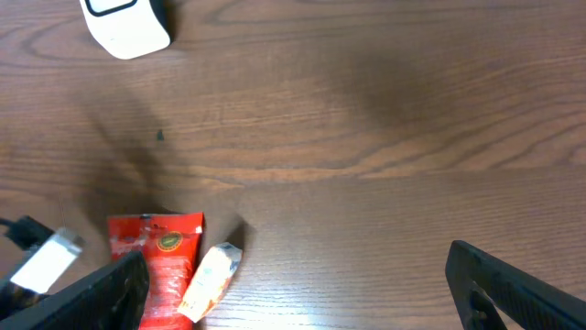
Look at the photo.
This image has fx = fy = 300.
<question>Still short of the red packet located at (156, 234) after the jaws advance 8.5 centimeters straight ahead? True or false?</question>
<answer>True</answer>
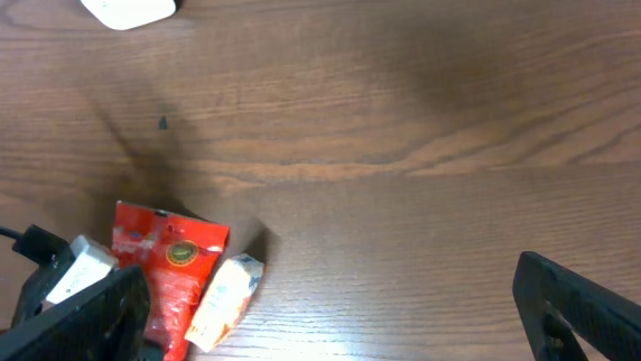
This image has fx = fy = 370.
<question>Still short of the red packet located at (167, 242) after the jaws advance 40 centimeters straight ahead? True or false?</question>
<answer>False</answer>
